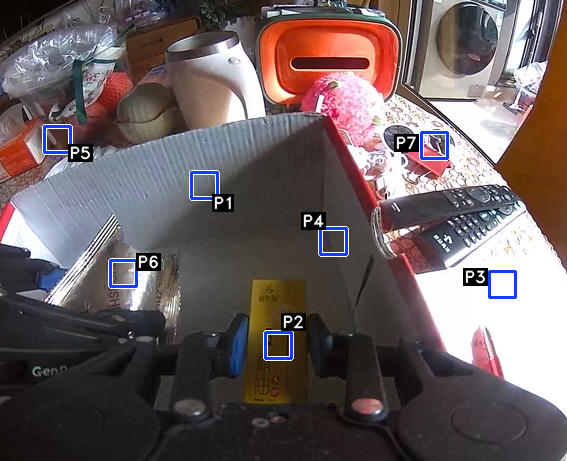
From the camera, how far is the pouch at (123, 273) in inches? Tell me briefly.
Approximately 6.6 in.
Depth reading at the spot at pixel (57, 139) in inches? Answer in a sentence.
It's 16.0 in away.
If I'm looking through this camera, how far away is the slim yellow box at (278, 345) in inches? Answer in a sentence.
It's 5.0 in away.
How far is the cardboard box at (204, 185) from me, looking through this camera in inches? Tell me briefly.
8.9 in from the camera.
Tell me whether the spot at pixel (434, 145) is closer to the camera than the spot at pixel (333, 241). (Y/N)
N.
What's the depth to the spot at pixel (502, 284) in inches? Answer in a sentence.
It's about 8.7 in away.
